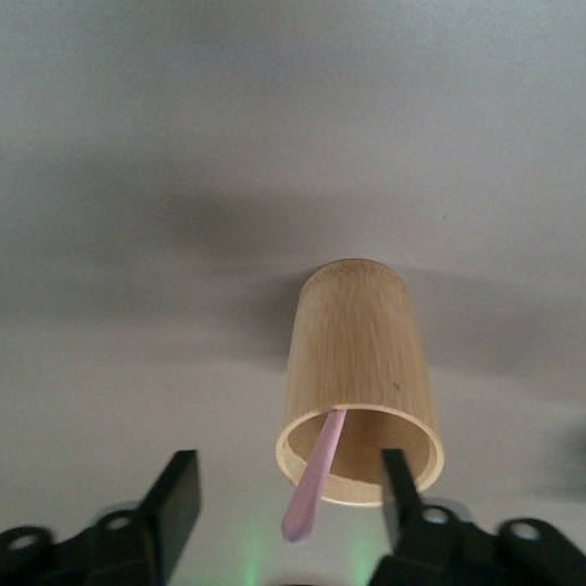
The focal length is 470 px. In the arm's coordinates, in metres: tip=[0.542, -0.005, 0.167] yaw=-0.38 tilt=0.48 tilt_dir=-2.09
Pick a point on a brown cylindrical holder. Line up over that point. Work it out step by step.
Brown cylindrical holder: pixel (358, 353)
Where the gripper would land: (290, 466)
Error right in the picture ≈ 0.024 m
Error up in the picture ≈ -0.012 m (measured in the arm's xy plane; from this camera angle, the point appears above the landing spot)
Picture right, in the arm's axes = (cos(yaw), sin(yaw)) = (cos(-0.38), sin(-0.38)) = (0.929, -0.371)
Picture up, in the arm's axes = (-sin(yaw), cos(yaw)) = (0.371, 0.929)
Move = error right × picture right + error up × picture up = 0.024 × (0.929, -0.371) + (-0.012) × (0.371, 0.929) = (0.018, -0.020) m
Target = tip + move = (0.542, -0.005) + (0.018, -0.020) = (0.560, -0.025) m
Length of the move = √(0.018² + (-0.020)²) = 0.027 m
Lined up already (within 0.02 m)? 0.027 ≥ 0.02, so no
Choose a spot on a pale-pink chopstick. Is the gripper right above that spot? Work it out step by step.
Pale-pink chopstick: pixel (300, 513)
Where the gripper would land: (290, 466)
Error right in the picture ≈ 0.006 m
Error up in the picture ≈ 0.008 m (measured in the arm's xy plane; from this camera angle, the point appears below the landing spot)
Picture right, in the arm's axes = (cos(yaw), sin(yaw)) = (cos(-0.38), sin(-0.38)) = (0.929, -0.371)
Picture up, in the arm's axes = (-sin(yaw), cos(yaw)) = (0.371, 0.929)
Move = error right × picture right + error up × picture up = 0.006 × (0.929, -0.371) + 0.008 × (0.371, 0.929) = (0.009, 0.005) m
Target = tip + move = (0.542, -0.005) + (0.009, 0.005) = (0.551, 0.000) m
Length of the move = √(0.009² + 0.005²) = 0.010 m
Lined up (within 0.02 m)? 0.010 < 0.02, so yes
